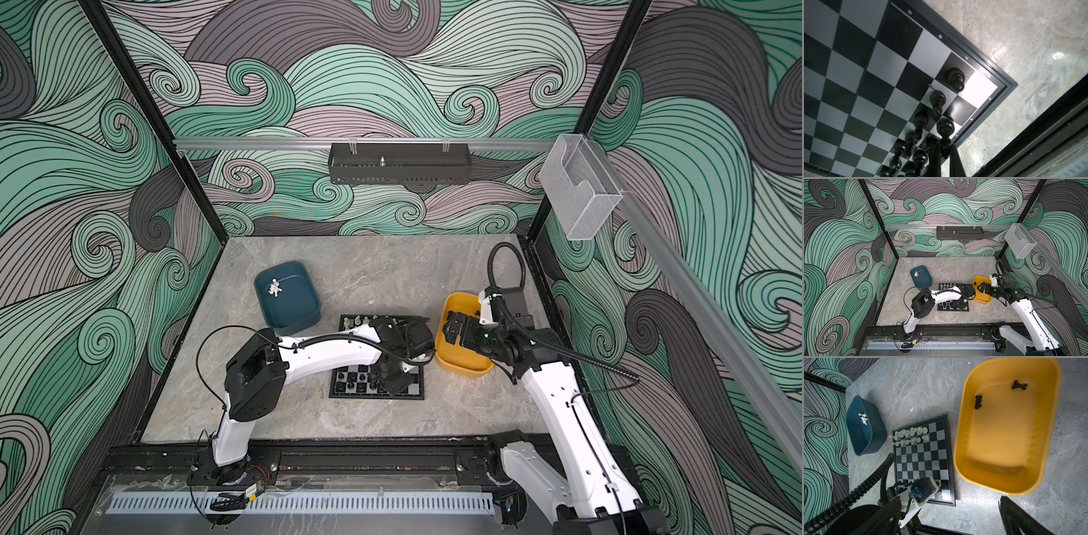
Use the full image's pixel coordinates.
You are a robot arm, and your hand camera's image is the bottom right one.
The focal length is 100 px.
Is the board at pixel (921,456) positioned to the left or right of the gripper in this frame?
left
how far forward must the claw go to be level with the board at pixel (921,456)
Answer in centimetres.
22.1
